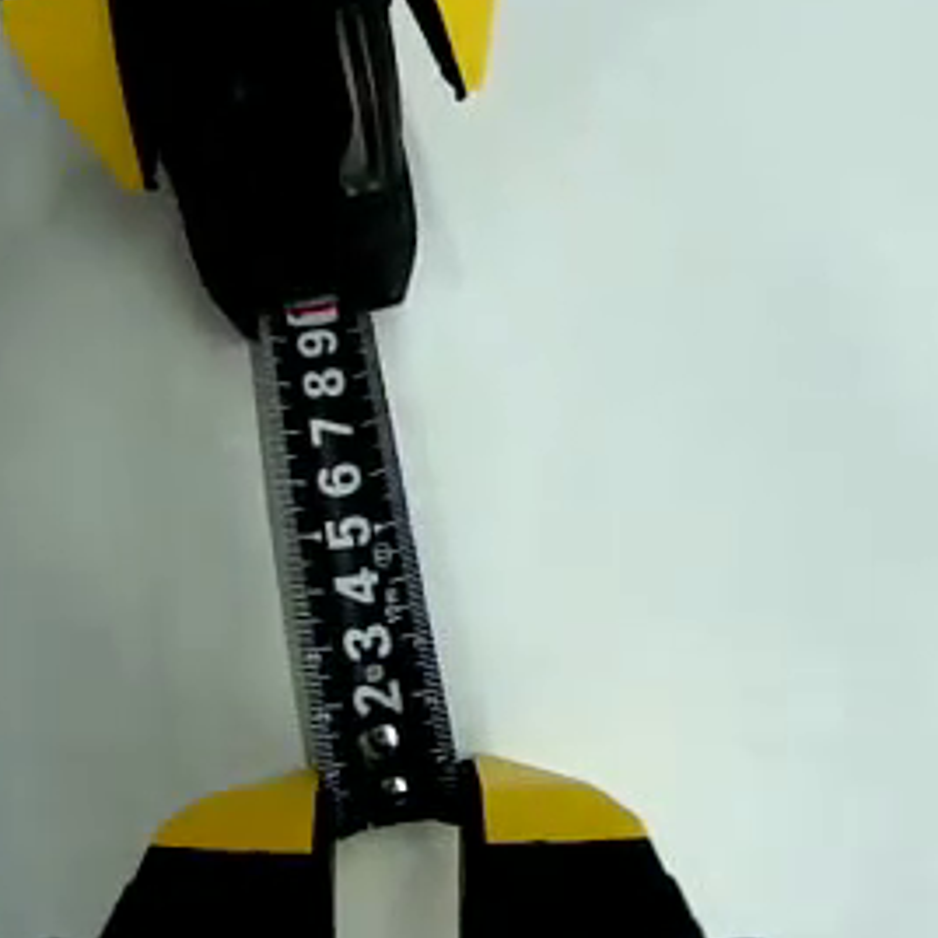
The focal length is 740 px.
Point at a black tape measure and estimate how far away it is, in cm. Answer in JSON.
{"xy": [369, 677], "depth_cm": 12.0}
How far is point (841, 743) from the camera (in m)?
0.12
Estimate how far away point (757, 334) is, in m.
0.15
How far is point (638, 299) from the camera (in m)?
0.16
